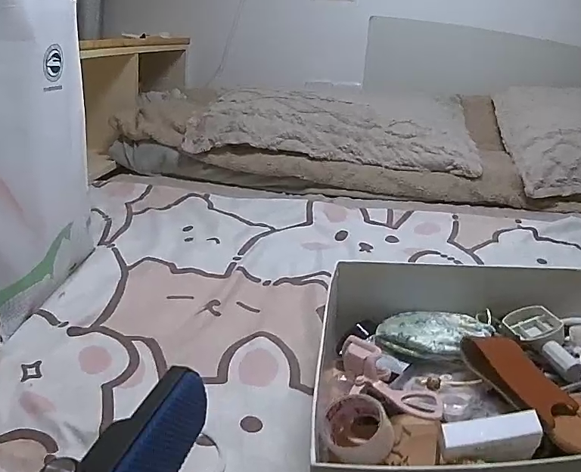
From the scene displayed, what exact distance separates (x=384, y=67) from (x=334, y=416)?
121.4 centimetres

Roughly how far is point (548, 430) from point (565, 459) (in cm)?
7.5

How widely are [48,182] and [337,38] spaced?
3.421 ft

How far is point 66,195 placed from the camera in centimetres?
56.0

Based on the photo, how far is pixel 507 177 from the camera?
96.0cm

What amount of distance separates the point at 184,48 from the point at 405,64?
0.689 m

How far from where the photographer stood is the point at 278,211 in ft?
2.832

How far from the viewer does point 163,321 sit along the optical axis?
53.5 centimetres

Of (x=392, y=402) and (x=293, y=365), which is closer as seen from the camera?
(x=392, y=402)

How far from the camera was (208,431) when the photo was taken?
0.380m

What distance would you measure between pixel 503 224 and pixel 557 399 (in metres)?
0.597

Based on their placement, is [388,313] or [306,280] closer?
[388,313]

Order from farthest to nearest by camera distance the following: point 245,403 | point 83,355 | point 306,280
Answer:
point 306,280 → point 83,355 → point 245,403

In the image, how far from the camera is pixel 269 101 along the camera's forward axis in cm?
103.5

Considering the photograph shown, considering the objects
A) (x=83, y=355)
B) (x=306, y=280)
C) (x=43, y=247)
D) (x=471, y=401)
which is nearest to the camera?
(x=471, y=401)

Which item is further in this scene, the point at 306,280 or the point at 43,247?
the point at 306,280

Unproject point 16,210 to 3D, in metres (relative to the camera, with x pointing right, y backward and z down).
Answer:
(-0.314, -0.460, -0.028)

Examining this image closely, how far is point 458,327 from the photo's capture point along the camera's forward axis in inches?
15.10

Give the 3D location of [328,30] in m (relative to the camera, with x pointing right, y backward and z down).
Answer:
(0.093, -1.299, -0.615)

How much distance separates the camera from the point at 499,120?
1133 millimetres

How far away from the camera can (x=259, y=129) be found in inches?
38.96

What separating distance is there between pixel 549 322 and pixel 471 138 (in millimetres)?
764

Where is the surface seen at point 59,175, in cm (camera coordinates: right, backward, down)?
(-29.7, -53.5, -7.3)
